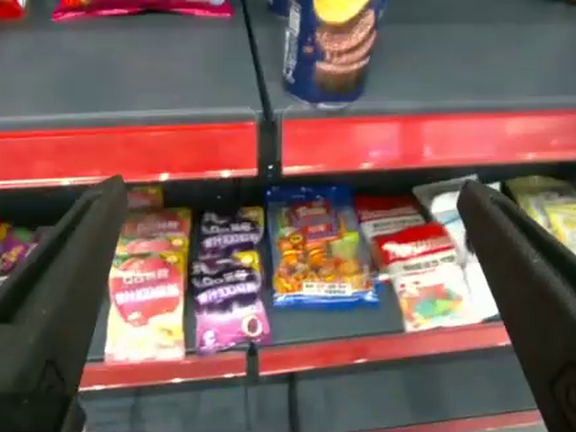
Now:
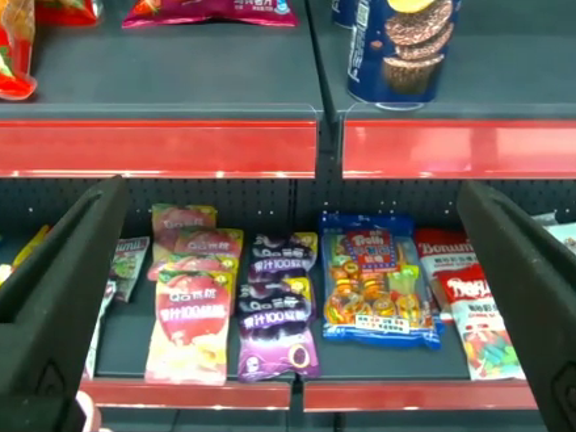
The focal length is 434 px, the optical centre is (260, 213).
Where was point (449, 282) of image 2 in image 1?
[385, 246]
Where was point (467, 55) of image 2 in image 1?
[392, 46]
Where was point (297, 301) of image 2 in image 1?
[247, 274]
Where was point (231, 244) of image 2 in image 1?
[180, 223]
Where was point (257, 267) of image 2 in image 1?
[207, 243]
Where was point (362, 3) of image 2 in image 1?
[294, 8]
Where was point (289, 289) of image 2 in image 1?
[239, 263]
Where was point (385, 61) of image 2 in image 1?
[316, 64]
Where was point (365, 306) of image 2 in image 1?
[311, 274]
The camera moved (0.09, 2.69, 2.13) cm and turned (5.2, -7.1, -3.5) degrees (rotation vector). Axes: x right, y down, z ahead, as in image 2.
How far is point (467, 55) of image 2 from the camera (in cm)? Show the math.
In image 1: (392, 46)
Lens distortion: small
Corrected for the turn = (392, 46) rotated by (-5.2, 7.1, 3.5) degrees = (457, 93)
Shift in y = 93 - 55 = 38 px
Pixels from centre = 93 - 213 = -120 px
Depth = (focal length × move down - pixels from centre × move ahead) / shift = (434 × 2.69 - (-120) × 2.13) / 38 = (1167.46 - (-255.6)) / 38 = 1423.06 / 38 = 37.4 cm
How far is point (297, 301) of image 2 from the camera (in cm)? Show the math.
In image 1: (247, 274)
Lens distortion: small
Corrected for the turn = (247, 274) rotated by (-5.2, 7.1, 3.5) degrees = (296, 316)
Shift in y = 316 - 301 = 15 px
Pixels from centre = 316 - 213 = 103 px
Depth = (focal length × move down - pixels from centre × move ahead) / shift = (434 × 2.69 - 103 × 2.13) / 15 = (1167.46 - 219.39) / 15 = 948.07 / 15 = 63.2 cm
